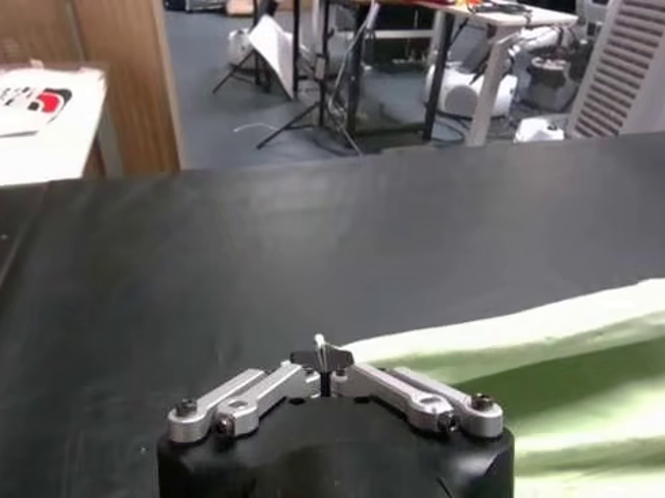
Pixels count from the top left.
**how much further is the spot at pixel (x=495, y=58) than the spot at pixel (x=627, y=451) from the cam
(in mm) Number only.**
1472

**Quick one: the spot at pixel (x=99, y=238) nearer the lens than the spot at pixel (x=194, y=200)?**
Yes.

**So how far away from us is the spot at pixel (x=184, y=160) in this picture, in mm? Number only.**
1049

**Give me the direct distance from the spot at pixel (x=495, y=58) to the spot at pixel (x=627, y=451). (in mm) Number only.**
1759

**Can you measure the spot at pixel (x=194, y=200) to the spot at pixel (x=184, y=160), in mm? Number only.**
596

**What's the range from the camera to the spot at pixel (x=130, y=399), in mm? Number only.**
300

